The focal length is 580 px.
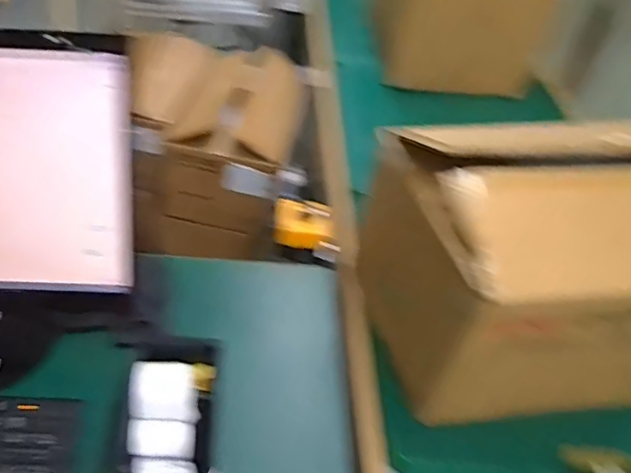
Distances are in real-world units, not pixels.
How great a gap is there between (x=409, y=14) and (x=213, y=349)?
2.894 feet

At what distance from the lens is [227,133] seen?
1456 mm

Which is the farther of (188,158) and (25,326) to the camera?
(188,158)

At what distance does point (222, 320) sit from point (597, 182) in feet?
1.602

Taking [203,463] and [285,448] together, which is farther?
[285,448]

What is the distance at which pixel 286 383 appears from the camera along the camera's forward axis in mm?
844

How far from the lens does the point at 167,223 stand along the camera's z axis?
4.887ft

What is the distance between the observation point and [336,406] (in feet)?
2.725

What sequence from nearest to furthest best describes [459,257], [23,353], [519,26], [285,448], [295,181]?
[459,257] < [23,353] < [285,448] < [519,26] < [295,181]

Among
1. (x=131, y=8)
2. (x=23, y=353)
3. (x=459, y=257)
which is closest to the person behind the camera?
(x=459, y=257)

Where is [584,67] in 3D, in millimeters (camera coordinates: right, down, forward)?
(568, -361, 1432)

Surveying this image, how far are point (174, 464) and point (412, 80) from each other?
1.026 meters

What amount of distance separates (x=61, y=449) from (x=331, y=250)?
0.536 meters

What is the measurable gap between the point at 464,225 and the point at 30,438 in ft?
1.741

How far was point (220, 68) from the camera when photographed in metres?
1.683

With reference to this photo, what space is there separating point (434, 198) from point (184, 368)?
0.347 m

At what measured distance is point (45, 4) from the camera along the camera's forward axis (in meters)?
1.615

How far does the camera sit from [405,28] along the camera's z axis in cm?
132.0

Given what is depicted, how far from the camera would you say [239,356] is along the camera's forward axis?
33.33 inches

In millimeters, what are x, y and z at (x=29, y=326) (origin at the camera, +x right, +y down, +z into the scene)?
(-385, 121, 728)

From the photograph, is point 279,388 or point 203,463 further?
point 279,388

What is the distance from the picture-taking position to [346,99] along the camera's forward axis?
1.383m

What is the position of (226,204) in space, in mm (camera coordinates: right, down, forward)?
(-235, -79, 1489)
